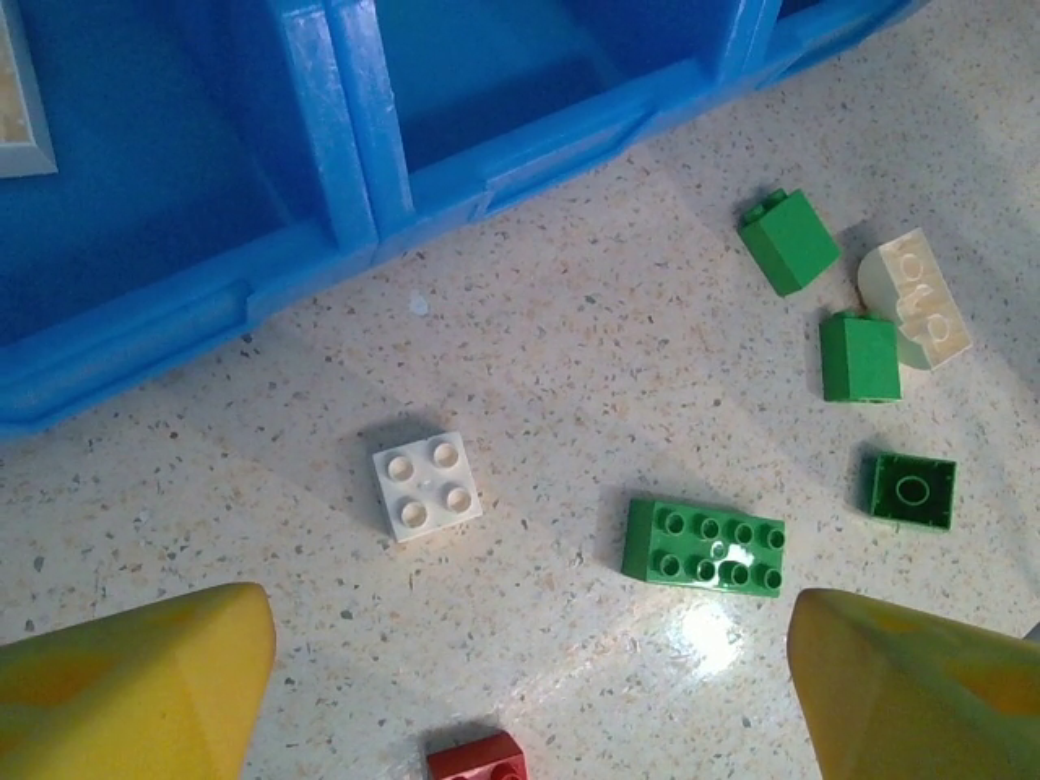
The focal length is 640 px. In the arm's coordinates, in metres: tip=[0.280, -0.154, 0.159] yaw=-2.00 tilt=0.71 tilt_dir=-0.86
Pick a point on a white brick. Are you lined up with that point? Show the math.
White brick: at (426, 483)
Where the gripper would land, going straight down: (392, 543)
Offset right in the picture ≈ 0.007 m
Offset up in the picture ≈ 0.022 m
Picture right, in the arm's axes = (cos(yaw), sin(yaw)) = (cos(-2.00), sin(-2.00)) = (-0.416, -0.909)
Picture up, in the arm's axes = (-sin(yaw), cos(yaw)) = (0.909, -0.416)
Move = offset right × picture right + offset up × picture up = 0.007 × (-0.416, -0.909) + 0.022 × (0.909, -0.416) = (0.017, -0.016) m
Target = tip + move = (0.280, -0.154) + (0.017, -0.016) = (0.297, -0.170) m
Length of the move = √(0.017² + (-0.016)²) = 0.023 m
Lined up (within 0.02 m)? 0.023 ≥ 0.02, so no
